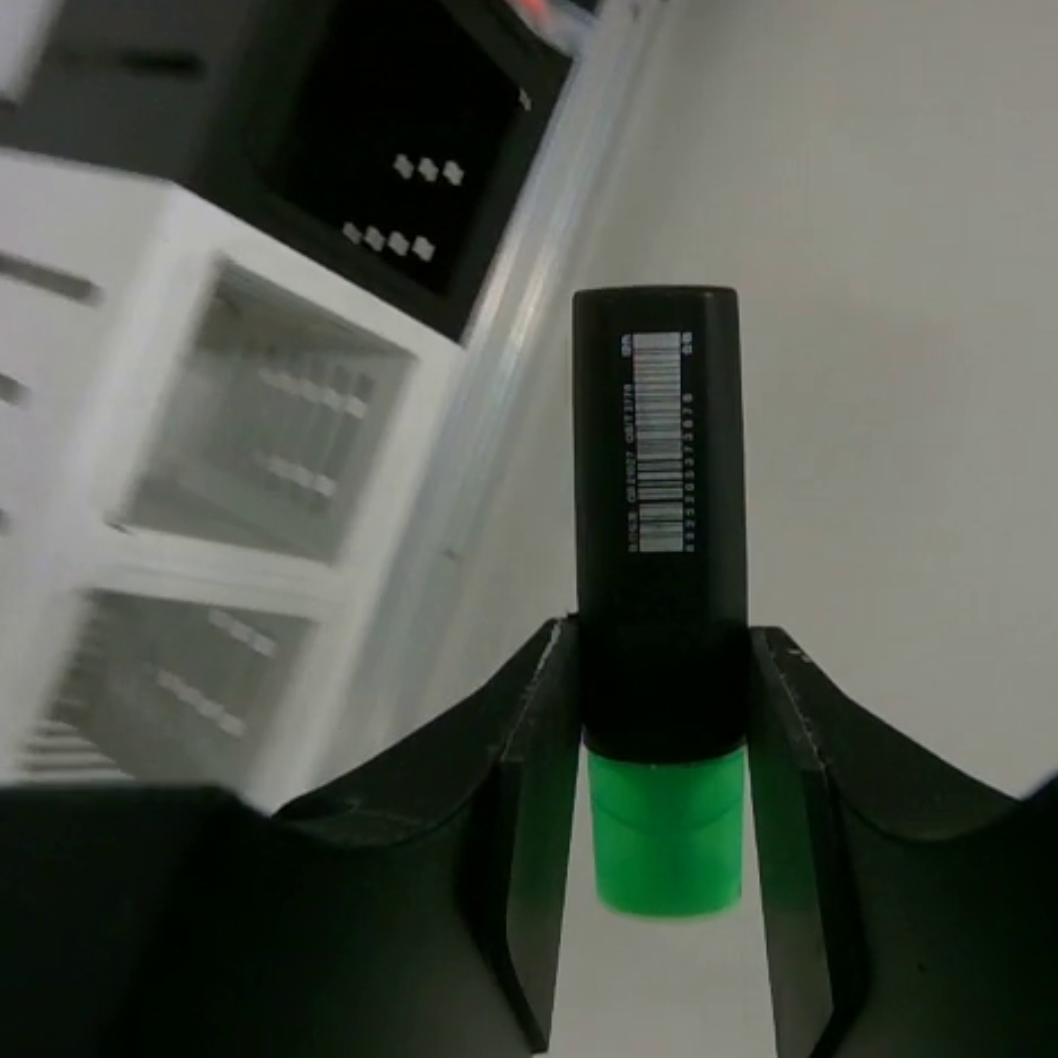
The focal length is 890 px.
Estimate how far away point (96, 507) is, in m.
0.220
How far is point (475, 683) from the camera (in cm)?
58.1
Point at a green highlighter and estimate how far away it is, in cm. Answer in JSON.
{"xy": [656, 347], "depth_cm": 12.4}
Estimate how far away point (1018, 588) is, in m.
0.442
